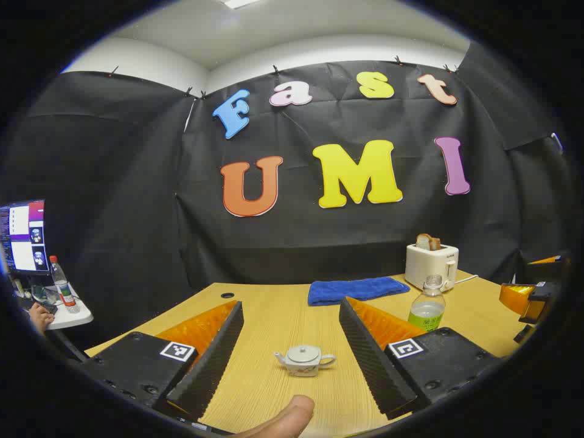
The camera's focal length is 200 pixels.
Input: How far is the spot at pixel x=300, y=198 from where the picture was taken? I need it in centimeters. Digits only.
Output: 76.7
Input: Give the range difference of the spot at pixel x=206, y=187 relative to the spot at pixel x=279, y=308. I need it in centimeters. Digits only.
Output: 33.9
Input: I want the one farther from the camera, the spot at pixel x=387, y=290 or the spot at pixel x=235, y=151.
Output: spot at pixel x=235, y=151
Input: Tell me how far it is between the spot at pixel x=206, y=187 and the spot at pixel x=279, y=308. I need it in centimeters. Digits only.
Output: 70.3
